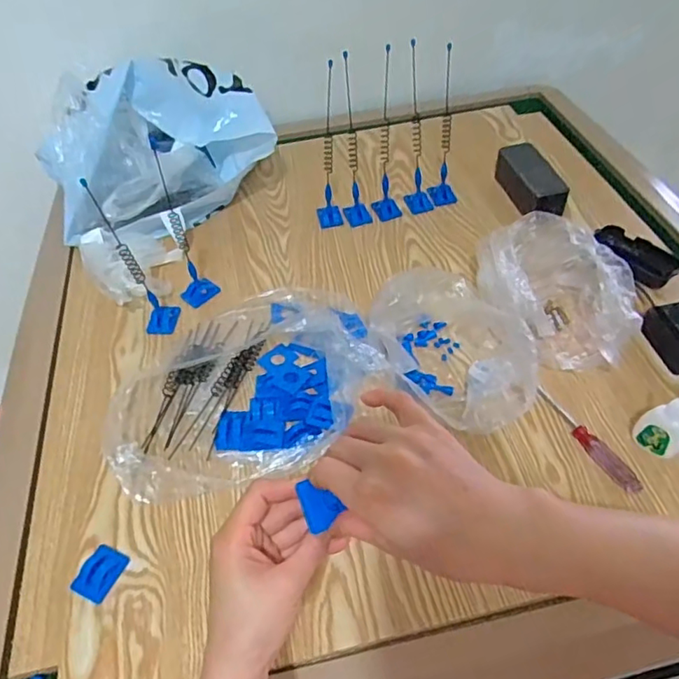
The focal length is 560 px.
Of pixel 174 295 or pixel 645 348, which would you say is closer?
pixel 645 348

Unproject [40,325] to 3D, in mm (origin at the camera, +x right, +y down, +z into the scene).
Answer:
(-396, -19, 743)

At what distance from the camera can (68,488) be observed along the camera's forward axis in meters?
0.577

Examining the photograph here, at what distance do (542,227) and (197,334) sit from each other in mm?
439

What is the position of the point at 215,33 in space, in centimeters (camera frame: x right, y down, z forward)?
(-26.4, -64.9, 119.5)

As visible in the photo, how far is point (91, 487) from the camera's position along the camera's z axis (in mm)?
574

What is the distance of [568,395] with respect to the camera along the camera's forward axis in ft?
2.035

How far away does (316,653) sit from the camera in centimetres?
46.7

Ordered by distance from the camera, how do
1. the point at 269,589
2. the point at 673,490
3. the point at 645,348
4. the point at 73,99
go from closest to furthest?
the point at 269,589 → the point at 673,490 → the point at 645,348 → the point at 73,99

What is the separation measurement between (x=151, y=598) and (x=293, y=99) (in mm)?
1102

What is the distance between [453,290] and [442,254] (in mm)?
107

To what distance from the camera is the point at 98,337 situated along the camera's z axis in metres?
0.715

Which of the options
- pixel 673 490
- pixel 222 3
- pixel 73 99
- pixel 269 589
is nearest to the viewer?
pixel 269 589

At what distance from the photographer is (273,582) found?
342 millimetres

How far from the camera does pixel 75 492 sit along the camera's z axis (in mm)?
573

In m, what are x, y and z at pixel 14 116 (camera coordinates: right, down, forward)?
(-0.649, -0.445, 1.122)

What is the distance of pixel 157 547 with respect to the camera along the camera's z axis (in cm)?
52.9

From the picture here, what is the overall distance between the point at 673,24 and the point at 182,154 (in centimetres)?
126.2

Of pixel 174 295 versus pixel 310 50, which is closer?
pixel 174 295

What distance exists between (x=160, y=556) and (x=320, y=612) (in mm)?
159

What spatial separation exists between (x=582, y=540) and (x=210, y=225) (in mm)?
700

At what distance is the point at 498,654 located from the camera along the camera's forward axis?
678 millimetres

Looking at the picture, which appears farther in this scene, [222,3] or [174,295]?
[222,3]
